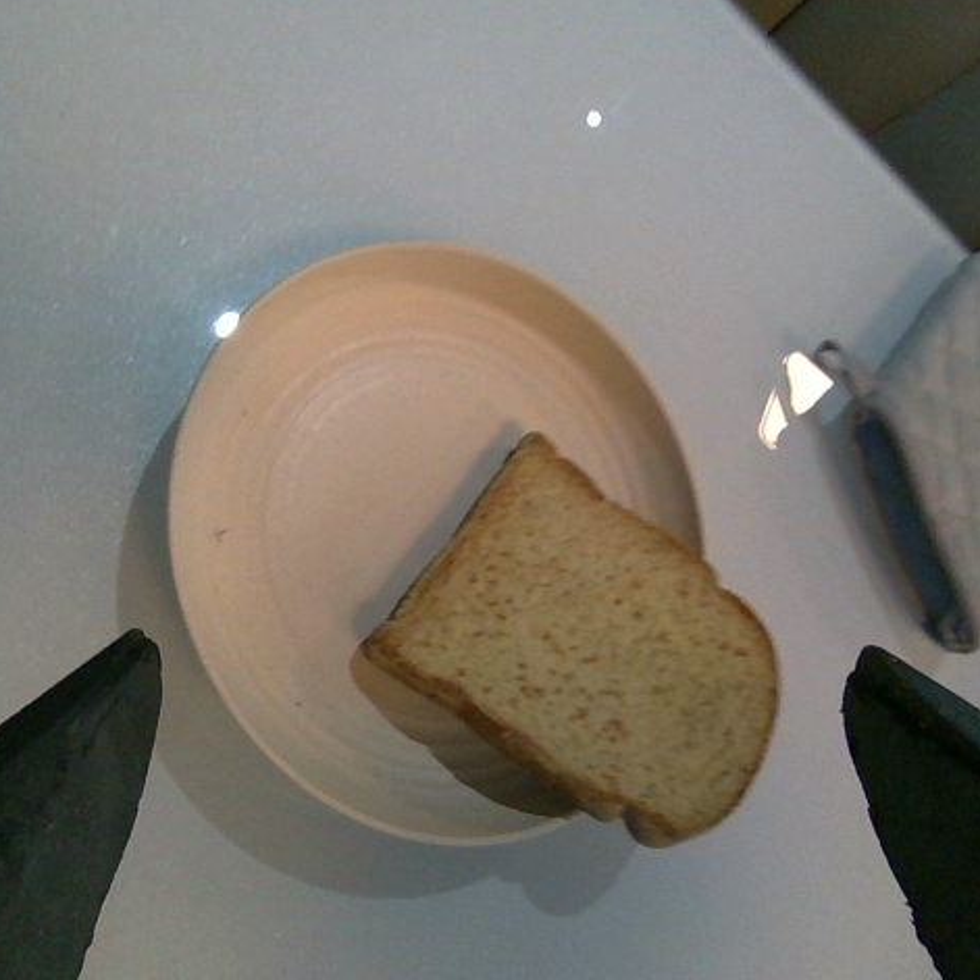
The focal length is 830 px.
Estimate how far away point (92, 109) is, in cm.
31.9
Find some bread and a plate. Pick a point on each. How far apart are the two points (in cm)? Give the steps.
Bread: at (589, 648), depth ≈ 30.4 cm
Plate: at (321, 442), depth ≈ 31.9 cm
Difference across the image ≈ 12.6 cm
Depth difference = 31.9 - 30.4 = 1.5 cm
Distance = √(difference across the image² + depth difference²) = √(12.6² + 1.5²) = 12.7 cm
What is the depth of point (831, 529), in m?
0.432
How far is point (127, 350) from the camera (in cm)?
30.0
